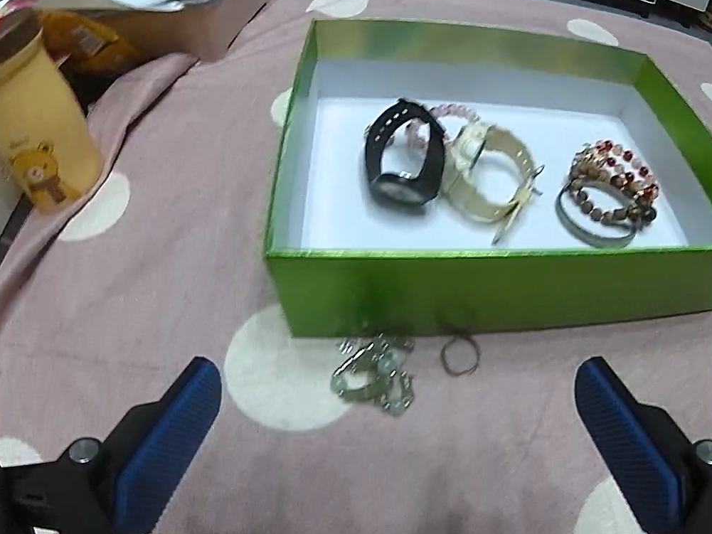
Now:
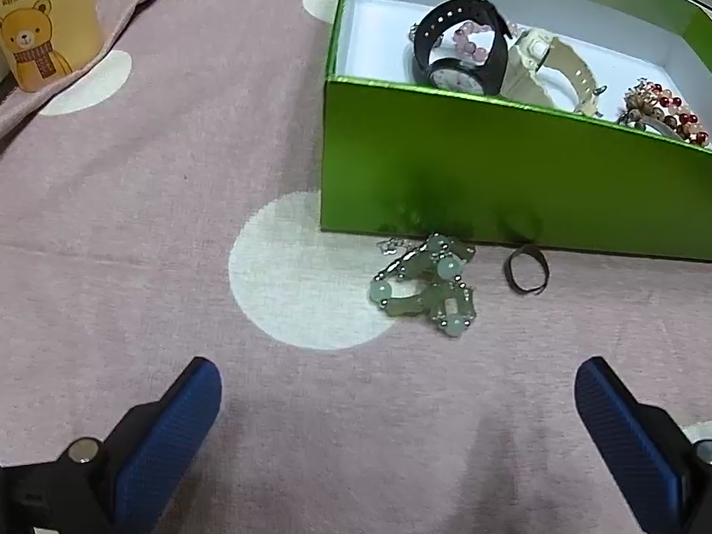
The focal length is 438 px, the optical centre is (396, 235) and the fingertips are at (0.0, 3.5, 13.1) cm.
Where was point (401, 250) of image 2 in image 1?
[355, 348]
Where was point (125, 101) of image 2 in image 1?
[128, 227]
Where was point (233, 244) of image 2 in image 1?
[227, 352]
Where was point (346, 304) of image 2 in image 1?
[314, 394]
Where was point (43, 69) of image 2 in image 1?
[55, 196]
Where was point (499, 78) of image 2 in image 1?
[437, 180]
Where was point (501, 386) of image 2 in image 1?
[438, 451]
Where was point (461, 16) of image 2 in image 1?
[407, 116]
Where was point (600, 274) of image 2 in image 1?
[533, 348]
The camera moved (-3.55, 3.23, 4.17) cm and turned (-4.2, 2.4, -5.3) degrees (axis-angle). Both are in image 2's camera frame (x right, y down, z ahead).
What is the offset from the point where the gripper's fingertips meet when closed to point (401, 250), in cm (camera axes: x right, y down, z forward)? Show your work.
Same point in image 1: (355, 348)
Lens distortion: small
With the camera's turn undone = (355, 348) rotated by (4.2, -2.4, 5.3) degrees = (329, 310)
Disparity in x = 329 − 401 = -72 px
Pixels from centre = 329 − 396 = -67 px
Depth = (focal length × move right − pixels from centre × move ahead) / disparity = (438 × (-3.55) − (-67) × 4.17) / (-72) = (-1554.9 − (-279.39)) / (-72) = -1275.51 / (-72) = 17.7 cm
Right of the camera = (x − centre x) × depth / focal length = (401 − 396) × 17.7 / 438 = 0.2 cm
Down from the camera = (y − centre y) × depth / focal length = (250 − 235) × 17.7 / 438 = 0.6 cm
Offset = (right, down, depth) − fingertips = (0.2, 0.6, 17.7) − (0.0, 3.5, 13.1) = (0.2, -2.9, 4.6) cm
Between the fingers? no
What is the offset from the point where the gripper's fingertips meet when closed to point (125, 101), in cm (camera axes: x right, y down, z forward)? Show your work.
Same point in image 1: (128, 227)
Lens distortion: too large to triangulate
Depth by eye ≈ 19.7 cm
Right of the camera ≈ -14.7 cm
Down from the camera ≈ -7.3 cm
Offset = (right, down, depth) − fingertips = (-14.7, -7.3, 19.7) − (0.0, 3.5, 13.1) = (-14.7, -10.8, 6.6) cm
Between the fingers? no
